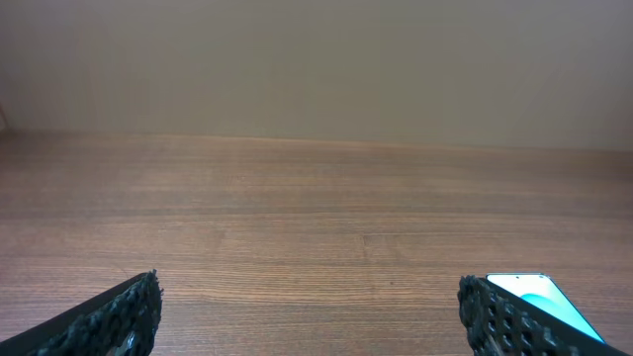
What's the depth of point (342, 99) in this frame?
(1) 40 cm
(2) 59 cm
2
Distance of point (225, 184) from the lens?
(1) 47 cm
(2) 24 cm
1
For point (349, 39) and point (414, 202), how much farther from the camera is the first?
(1) 15 cm
(2) 8 cm
2
Say the depth of point (168, 175).
(1) 49 cm
(2) 72 cm
(3) 108 cm
(4) 160 cm
1
i need the depth for point (41, 300)
(1) 45 cm
(2) 70 cm
(3) 109 cm
(4) 29 cm
4
